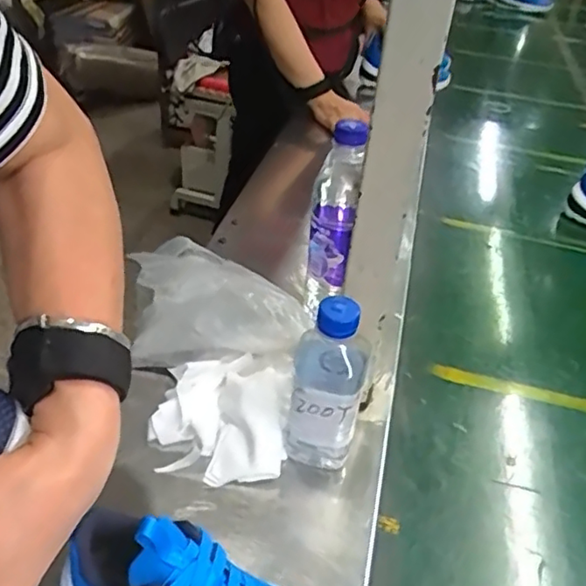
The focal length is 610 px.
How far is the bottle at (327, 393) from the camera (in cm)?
50.4
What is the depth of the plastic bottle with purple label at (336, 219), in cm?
61.7
